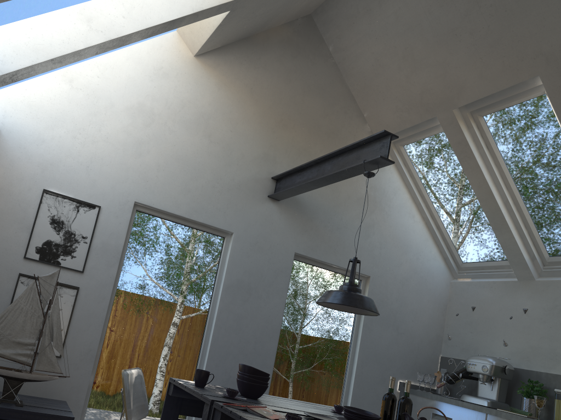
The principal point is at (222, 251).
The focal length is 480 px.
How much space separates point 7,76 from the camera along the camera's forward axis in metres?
2.94

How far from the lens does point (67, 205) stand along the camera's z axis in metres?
3.94

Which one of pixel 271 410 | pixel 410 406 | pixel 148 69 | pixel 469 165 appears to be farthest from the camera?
pixel 469 165

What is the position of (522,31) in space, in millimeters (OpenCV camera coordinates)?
(2313, -1668, 3646)

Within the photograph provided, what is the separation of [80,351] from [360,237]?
10.2 feet

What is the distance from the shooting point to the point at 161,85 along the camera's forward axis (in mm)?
4362

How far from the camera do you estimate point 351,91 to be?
526 centimetres

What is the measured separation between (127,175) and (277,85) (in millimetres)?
1870

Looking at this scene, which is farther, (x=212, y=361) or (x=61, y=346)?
(x=212, y=361)

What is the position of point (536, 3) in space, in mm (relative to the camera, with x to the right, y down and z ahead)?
(2306, -1800, 3481)

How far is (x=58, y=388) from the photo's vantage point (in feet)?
12.5

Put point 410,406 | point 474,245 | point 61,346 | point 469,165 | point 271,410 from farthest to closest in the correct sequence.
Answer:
point 474,245, point 469,165, point 61,346, point 410,406, point 271,410

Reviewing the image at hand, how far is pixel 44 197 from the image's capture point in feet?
12.7

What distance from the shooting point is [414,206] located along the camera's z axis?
5.51 metres

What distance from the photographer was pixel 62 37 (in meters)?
3.05

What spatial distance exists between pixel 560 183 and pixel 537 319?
4.34ft

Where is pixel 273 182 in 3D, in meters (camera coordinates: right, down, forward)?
(0.52, -0.68, 4.76)

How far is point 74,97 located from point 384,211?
3406mm

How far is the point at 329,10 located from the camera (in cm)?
491

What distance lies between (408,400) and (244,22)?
3.35 meters

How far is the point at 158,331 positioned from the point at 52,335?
108cm

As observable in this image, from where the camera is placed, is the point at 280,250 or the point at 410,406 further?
the point at 280,250

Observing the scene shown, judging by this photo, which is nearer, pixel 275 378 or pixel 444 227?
pixel 275 378
